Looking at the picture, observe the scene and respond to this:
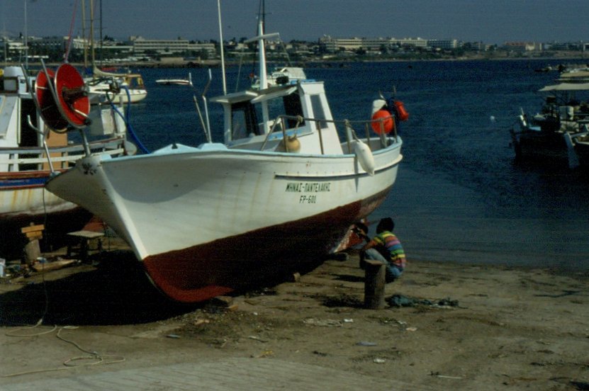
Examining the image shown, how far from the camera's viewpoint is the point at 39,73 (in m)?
9.77

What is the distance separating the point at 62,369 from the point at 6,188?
7.57m

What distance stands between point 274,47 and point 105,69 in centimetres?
4081

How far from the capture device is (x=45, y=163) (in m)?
15.8

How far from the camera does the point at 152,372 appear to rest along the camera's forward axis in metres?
7.90

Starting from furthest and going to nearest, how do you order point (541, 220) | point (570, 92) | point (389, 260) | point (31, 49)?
1. point (570, 92)
2. point (31, 49)
3. point (541, 220)
4. point (389, 260)

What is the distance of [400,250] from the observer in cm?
1270

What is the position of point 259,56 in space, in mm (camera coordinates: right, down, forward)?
(-687, -2701, 15500)

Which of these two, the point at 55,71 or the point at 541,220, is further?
the point at 541,220

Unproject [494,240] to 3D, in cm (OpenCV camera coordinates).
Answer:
(463, 104, 1850)

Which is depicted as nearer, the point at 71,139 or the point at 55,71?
the point at 55,71

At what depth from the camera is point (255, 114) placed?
14.4m

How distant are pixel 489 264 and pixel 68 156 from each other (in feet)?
28.2

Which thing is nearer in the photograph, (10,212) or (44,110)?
(44,110)

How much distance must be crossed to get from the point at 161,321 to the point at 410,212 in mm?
12540

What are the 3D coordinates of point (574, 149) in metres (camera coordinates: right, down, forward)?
(10.42, -1.73, 29.73)

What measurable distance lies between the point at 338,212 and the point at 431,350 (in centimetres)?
475

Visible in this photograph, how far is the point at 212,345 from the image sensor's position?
9.35 meters

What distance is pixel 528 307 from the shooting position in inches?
450

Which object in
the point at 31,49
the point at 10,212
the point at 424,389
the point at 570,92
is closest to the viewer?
the point at 424,389

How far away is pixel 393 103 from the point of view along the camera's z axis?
19.1m

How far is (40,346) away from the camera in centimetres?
927

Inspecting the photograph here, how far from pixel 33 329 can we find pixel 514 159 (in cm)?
2810
